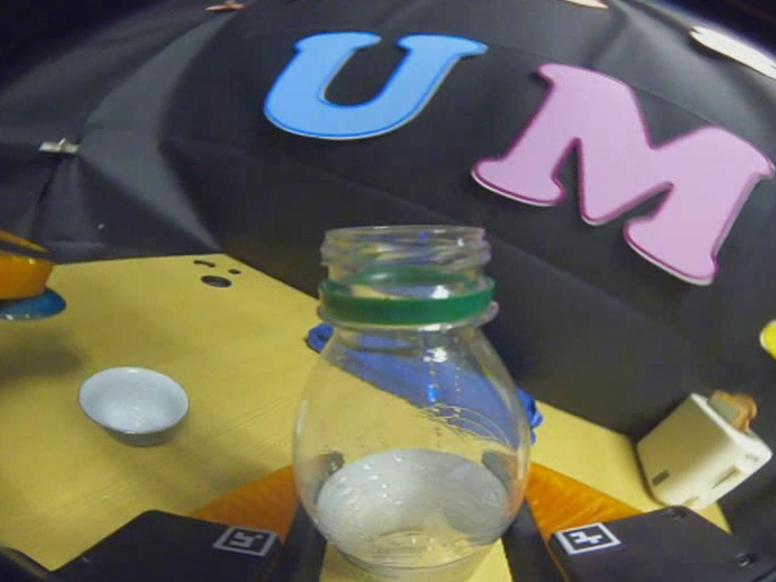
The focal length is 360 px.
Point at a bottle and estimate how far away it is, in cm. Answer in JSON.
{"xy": [412, 430], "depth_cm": 7.9}
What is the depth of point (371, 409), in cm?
8.1
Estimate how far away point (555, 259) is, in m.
0.444
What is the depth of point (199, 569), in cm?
5.2
